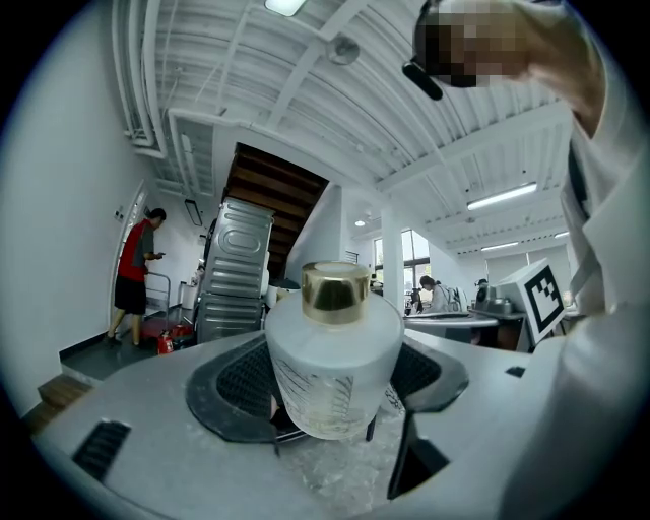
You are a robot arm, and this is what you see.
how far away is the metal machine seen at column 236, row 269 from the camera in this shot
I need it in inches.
44.6 inches

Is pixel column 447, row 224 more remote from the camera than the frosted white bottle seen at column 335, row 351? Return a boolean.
true

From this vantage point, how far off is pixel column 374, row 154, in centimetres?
162.5 centimetres

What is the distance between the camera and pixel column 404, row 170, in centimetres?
171.1 centimetres

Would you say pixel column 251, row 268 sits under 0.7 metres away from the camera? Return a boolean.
false

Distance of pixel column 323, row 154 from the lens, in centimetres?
150.0 centimetres

